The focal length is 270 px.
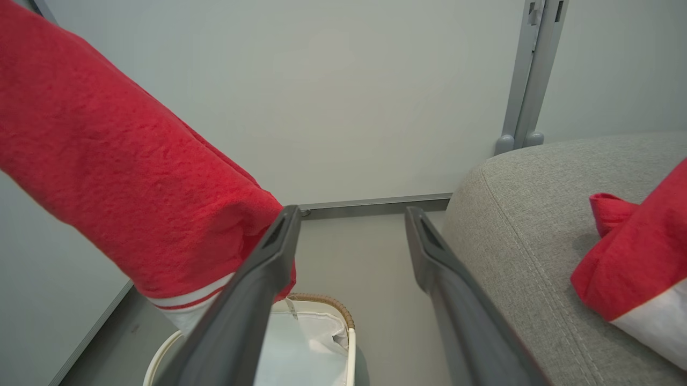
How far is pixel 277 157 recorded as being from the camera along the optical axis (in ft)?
2.26

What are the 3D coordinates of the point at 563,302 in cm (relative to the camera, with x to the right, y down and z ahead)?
(17.4, 8.7, 20.1)

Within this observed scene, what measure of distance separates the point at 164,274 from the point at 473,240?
0.31m

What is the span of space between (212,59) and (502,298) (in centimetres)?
65.8

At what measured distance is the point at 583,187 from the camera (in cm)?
26.5

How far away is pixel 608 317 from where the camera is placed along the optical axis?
165 mm

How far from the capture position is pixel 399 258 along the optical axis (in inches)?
25.89

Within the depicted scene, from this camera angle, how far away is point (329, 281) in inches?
25.14

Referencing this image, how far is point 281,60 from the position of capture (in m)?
0.55

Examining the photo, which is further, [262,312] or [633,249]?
[633,249]

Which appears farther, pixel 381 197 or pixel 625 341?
pixel 381 197

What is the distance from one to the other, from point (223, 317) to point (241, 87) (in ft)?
2.05

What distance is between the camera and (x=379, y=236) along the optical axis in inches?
28.71

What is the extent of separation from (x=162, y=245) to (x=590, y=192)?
38.0cm

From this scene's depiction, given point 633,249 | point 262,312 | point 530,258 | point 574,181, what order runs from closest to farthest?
1. point 262,312
2. point 633,249
3. point 530,258
4. point 574,181

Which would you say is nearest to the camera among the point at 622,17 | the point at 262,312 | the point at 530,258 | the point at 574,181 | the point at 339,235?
the point at 262,312

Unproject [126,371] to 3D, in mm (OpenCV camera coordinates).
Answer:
(-463, 386, 534)

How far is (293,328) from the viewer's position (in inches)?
18.55

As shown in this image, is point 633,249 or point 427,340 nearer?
point 633,249

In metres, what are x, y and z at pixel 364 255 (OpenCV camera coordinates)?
(0.056, 0.168, 0.684)

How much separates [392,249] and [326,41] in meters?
0.51

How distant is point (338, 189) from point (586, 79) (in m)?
0.61

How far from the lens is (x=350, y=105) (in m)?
0.60
